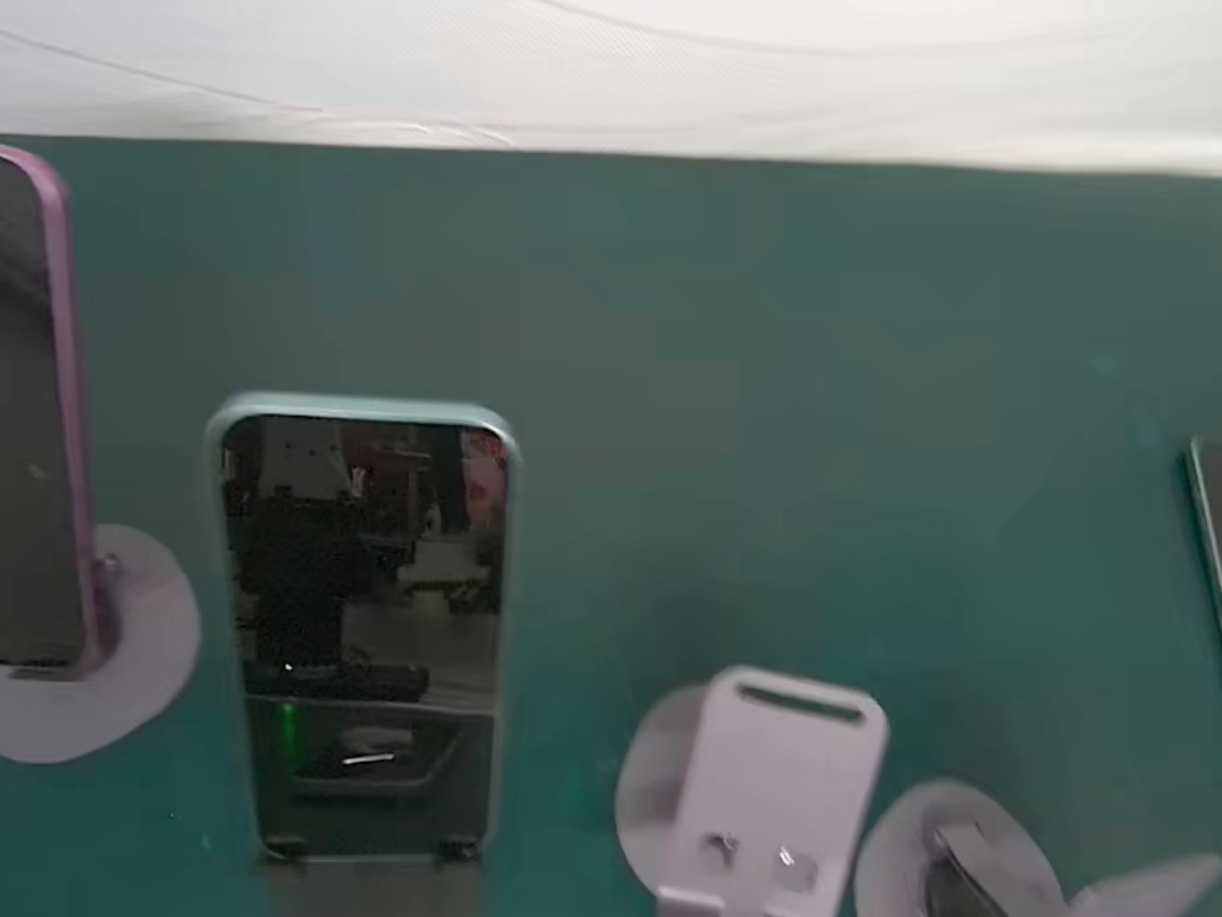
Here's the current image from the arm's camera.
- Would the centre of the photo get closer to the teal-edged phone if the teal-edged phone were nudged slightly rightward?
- yes
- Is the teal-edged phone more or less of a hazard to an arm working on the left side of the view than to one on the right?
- more
